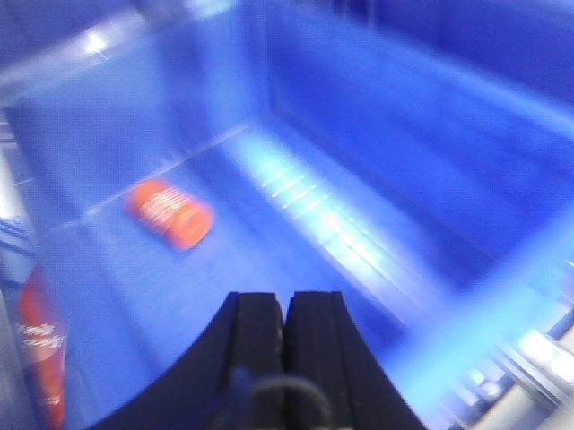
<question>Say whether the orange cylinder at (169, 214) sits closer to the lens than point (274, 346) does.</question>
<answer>nope</answer>
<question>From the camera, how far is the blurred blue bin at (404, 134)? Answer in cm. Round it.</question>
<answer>approx. 43 centimetres</answer>
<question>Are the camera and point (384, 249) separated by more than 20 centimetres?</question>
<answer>yep</answer>
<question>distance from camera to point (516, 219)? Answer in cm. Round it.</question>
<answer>approx. 35 centimetres</answer>
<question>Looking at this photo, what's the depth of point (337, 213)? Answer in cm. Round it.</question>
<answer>approx. 48 centimetres</answer>
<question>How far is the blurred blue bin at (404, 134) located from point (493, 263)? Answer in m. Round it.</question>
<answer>approx. 0.14 metres</answer>
